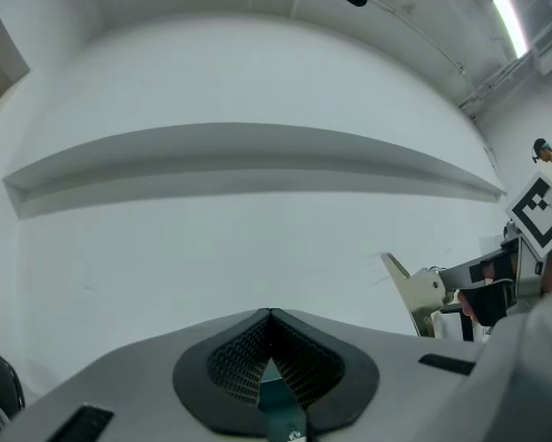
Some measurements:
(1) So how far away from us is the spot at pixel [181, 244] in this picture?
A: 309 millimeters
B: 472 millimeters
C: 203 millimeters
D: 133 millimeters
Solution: B
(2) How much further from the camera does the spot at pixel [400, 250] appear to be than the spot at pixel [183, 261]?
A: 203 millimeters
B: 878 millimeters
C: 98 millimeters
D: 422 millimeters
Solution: A
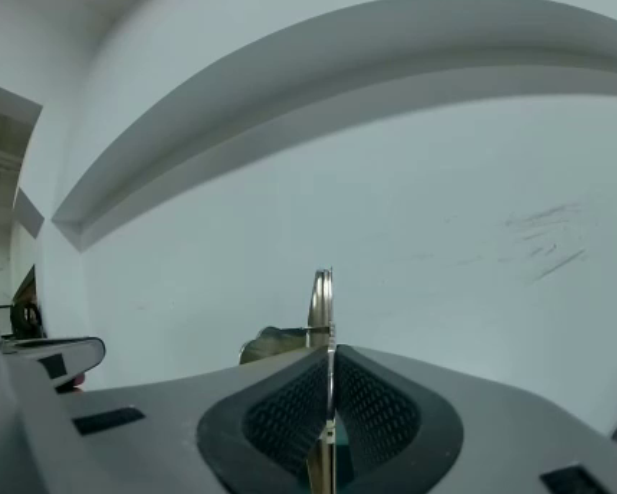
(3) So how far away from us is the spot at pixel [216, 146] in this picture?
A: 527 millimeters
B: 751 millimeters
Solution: A
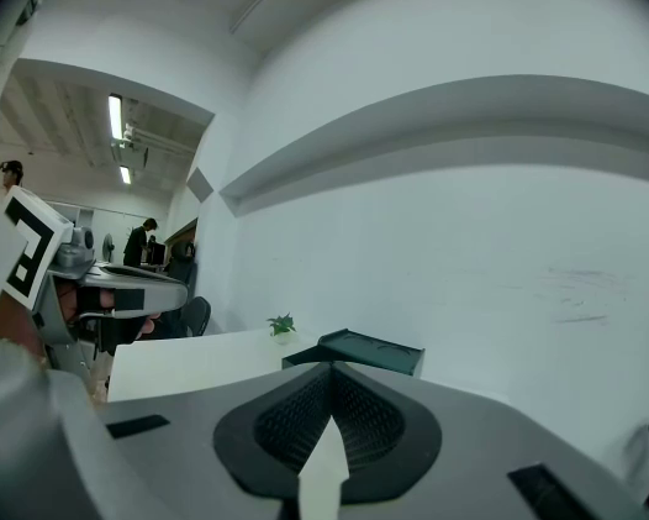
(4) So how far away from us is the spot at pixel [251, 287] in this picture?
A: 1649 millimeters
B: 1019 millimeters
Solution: B
